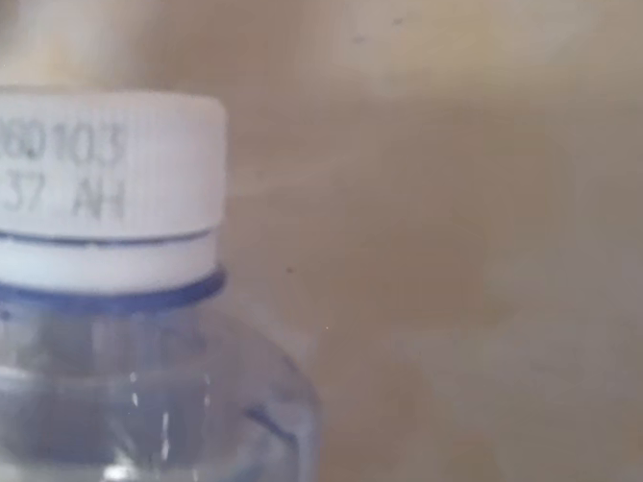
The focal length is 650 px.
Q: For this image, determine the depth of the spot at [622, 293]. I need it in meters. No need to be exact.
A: Along the camera's viewing axis, the spot at [622, 293] is 0.11 m out.
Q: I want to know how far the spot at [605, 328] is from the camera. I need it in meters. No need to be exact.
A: The spot at [605, 328] lies at roughly 0.11 m from the camera.
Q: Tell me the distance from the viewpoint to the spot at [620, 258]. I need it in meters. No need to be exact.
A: Measured from the camera, the spot at [620, 258] is 0.11 m away.
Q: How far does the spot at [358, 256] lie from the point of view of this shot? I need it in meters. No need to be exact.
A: The spot at [358, 256] sits 0.10 m from the camera.
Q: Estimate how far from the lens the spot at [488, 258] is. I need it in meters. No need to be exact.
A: In camera coordinates, the spot at [488, 258] has a depth of 0.10 m.
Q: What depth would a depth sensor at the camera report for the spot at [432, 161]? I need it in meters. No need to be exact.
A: Relative to the camera, the spot at [432, 161] sits at a depth of 0.10 m.
